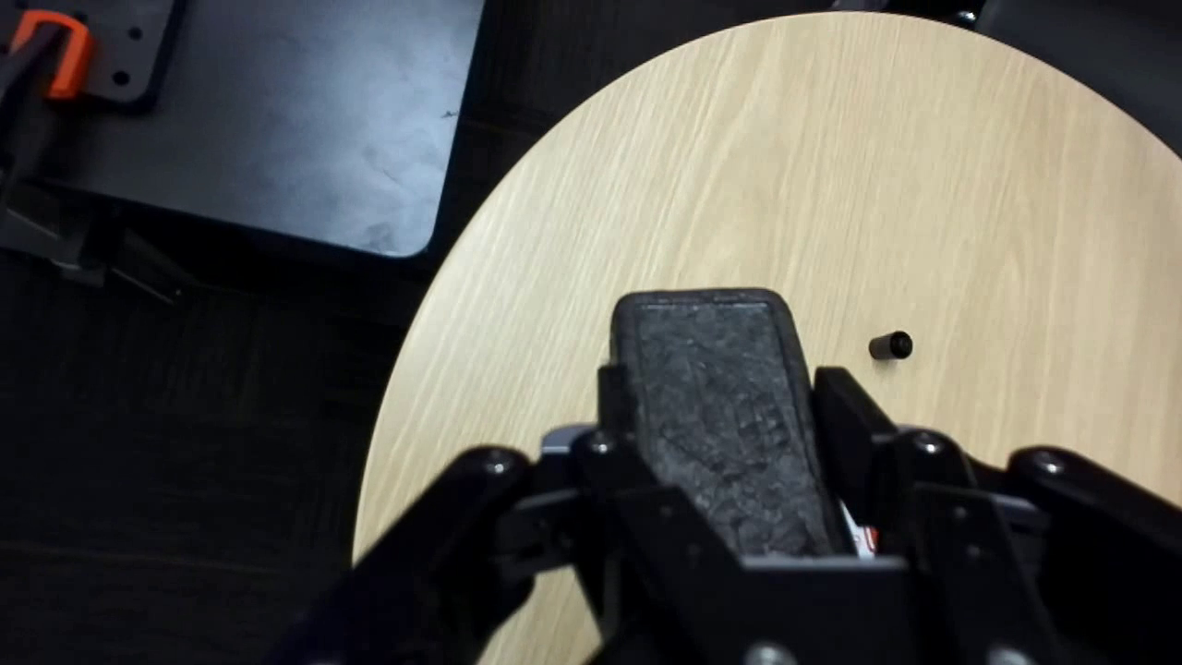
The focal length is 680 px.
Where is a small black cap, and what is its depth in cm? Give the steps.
Position in the image: (891, 346)
Endpoints: (868, 347), (912, 344)
Size in pixels = sqrt((912 - 868)^2 + (347 - 344)^2) = 44 px
True size ≈ 2.7 cm
Distance = focal length * true size / size in pixels = 680 * 2.7 / 44 = 41.7 cm
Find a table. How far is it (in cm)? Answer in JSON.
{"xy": [970, 184], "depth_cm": 49.7}
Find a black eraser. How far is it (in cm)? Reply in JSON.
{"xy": [716, 412], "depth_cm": 15.6}
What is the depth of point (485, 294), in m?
0.40
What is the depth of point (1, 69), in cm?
33.6
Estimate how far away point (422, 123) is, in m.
0.39
